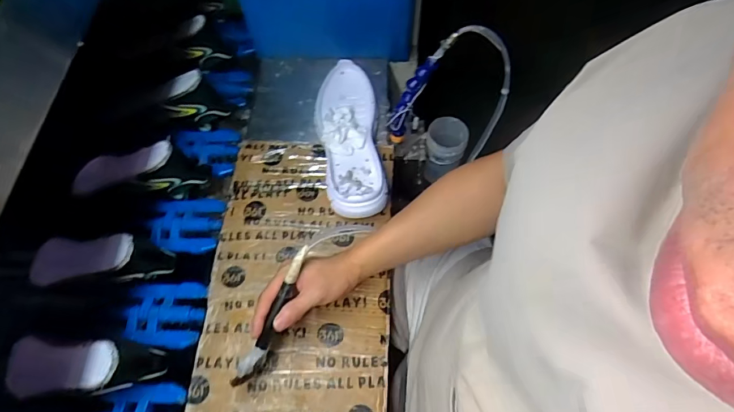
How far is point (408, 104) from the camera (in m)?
0.637
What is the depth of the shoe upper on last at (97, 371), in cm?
56.6
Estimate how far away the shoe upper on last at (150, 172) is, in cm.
66.5
